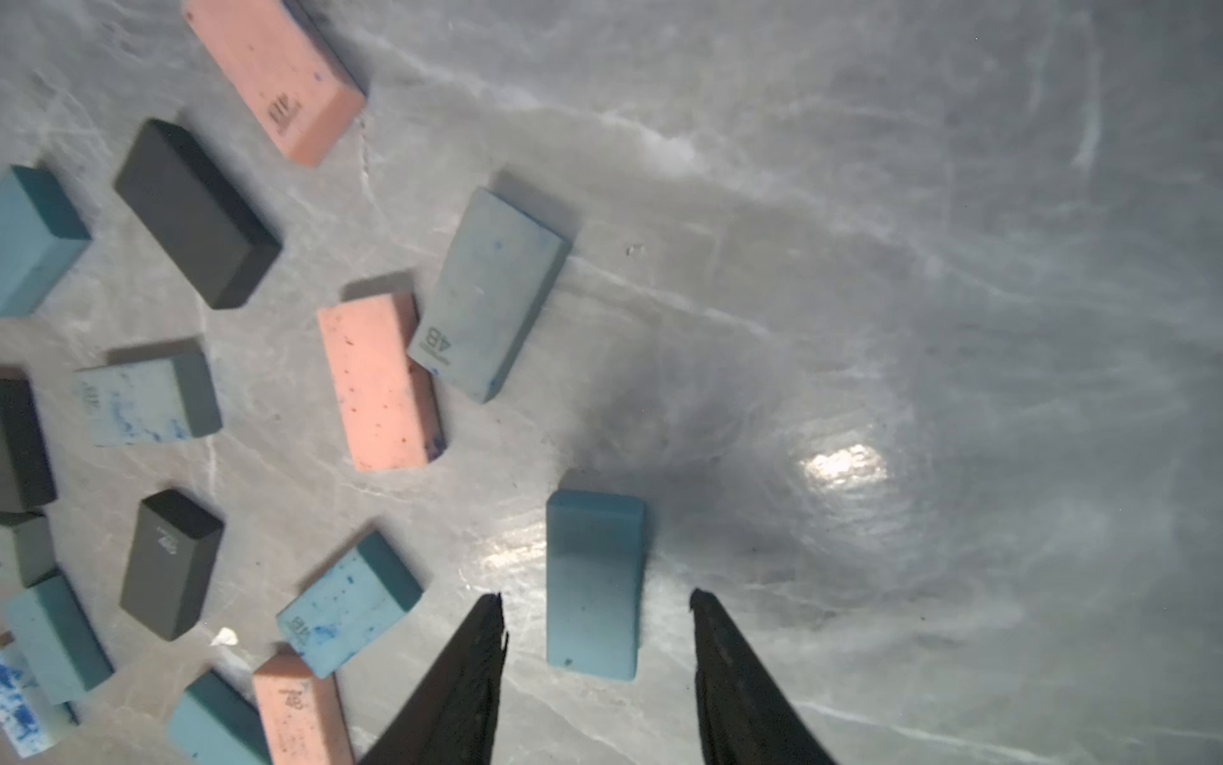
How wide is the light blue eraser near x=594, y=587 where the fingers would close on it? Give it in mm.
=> 26mm
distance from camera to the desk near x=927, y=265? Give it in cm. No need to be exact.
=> 9cm
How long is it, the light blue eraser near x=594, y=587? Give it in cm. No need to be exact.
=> 5cm
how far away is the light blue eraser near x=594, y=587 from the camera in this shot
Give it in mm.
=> 113mm
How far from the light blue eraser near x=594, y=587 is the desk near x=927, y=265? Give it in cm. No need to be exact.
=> 11cm
